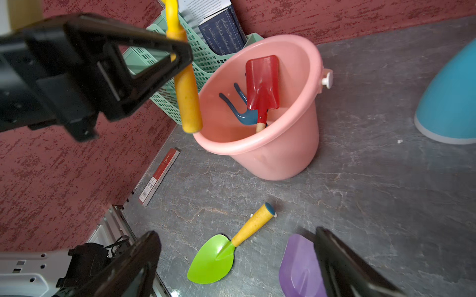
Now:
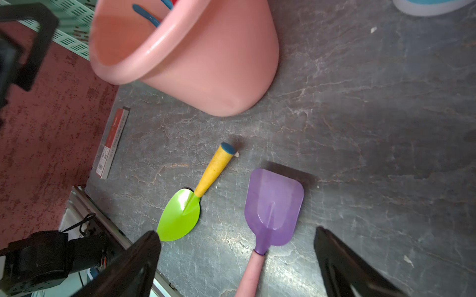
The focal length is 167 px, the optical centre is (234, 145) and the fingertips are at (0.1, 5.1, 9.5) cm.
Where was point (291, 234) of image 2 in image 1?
out of view
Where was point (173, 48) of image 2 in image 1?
[261, 146]
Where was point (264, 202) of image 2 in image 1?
[298, 268]
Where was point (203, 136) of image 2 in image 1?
[245, 191]
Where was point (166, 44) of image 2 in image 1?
[259, 144]
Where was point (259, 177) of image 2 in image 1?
[296, 243]
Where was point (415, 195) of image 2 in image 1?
[446, 296]
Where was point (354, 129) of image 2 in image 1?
[385, 219]
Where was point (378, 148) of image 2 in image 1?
[408, 242]
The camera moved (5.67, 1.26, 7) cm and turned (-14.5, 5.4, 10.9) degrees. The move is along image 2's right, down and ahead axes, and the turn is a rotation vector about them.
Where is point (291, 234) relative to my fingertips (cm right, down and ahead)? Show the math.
Same point in image 1: out of view, so can't triangulate
Estimated depth ≈ 20.1 cm
Right of the camera ≈ 6.8 cm
Down from the camera ≈ 10.0 cm
Offset = (right, down, depth) - fingertips = (6.8, 10.0, 20.1) - (0.1, 5.1, 9.5) = (6.7, 4.9, 10.6) cm
Is that point where the fingertips would close? no
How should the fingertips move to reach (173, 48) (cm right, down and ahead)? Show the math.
Same point in image 1: (261, 146)
Lens distortion: small
Corrected for the turn = (261, 146) rotated by (14.5, -5.4, -10.9) degrees = (241, 100)
Shift in x = 241 - 173 = 68 px
Pixels from centre = 241 - 234 = 7 px
Depth = (focal length · move right - pixels from centre · move ahead) / shift = (167 · 5.67 - 7 · 7) / 68 = (946.89 - 49) / 68 = 897.89 / 68 = 13.2 cm
Right of the camera ≈ -4.9 cm
Down from the camera ≈ -7.1 cm
Offset = (right, down, depth) - fingertips = (-4.9, -7.1, 13.2) - (0.1, 5.1, 9.5) = (-5.0, -12.2, 3.7) cm
Is that point where the fingertips would close? no
